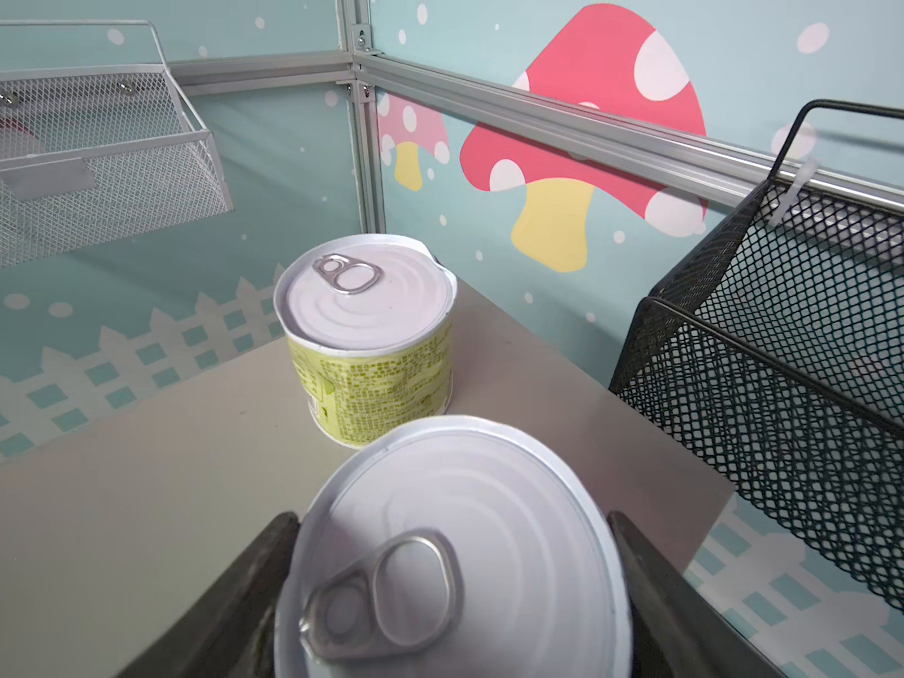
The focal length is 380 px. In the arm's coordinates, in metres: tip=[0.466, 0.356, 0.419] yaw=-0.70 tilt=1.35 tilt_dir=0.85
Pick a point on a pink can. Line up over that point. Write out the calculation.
Pink can: at (458, 551)
Going straight down, the gripper lands at: (447, 540)
Offset right in the picture ≈ 0.002 m
Offset up in the picture ≈ -0.004 m
Picture right, in the arm's axes = (cos(yaw), sin(yaw)) = (cos(-0.70), sin(-0.70)) = (0.765, -0.644)
Picture up, in the arm's axes = (-sin(yaw), cos(yaw)) = (0.644, 0.765)
Move = offset right · picture right + offset up · picture up = 0.002 · (0.765, -0.644) + (-0.004) · (0.644, 0.765) = (-0.001, -0.004) m
Goal = tip + move = (0.466, 0.356) + (-0.001, -0.004) = (0.465, 0.352) m
Distance to move = √((-0.001)² + (-0.004)²) = 0.004 m
Already lined up (within 0.02 m)? 0.004 < 0.02, so yes
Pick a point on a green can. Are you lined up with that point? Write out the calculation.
Green can: at (370, 340)
Going straight down, the gripper lands at: (447, 540)
Offset right in the picture ≈ -0.028 m
Offset up in the picture ≈ 0.063 m
Picture right, in the arm's axes = (cos(yaw), sin(yaw)) = (cos(-0.70), sin(-0.70)) = (0.765, -0.644)
Picture up, in the arm's axes = (-sin(yaw), cos(yaw)) = (0.644, 0.765)
Move = offset right · picture right + offset up · picture up = -0.028 · (0.765, -0.644) + 0.063 · (0.644, 0.765) = (0.019, 0.066) m
Goal = tip + move = (0.466, 0.356) + (0.019, 0.066) = (0.485, 0.422) m
Distance to move = √(0.019² + 0.066²) = 0.069 m
Lined up (within 0.02 m)? 0.069 ≥ 0.02, so no
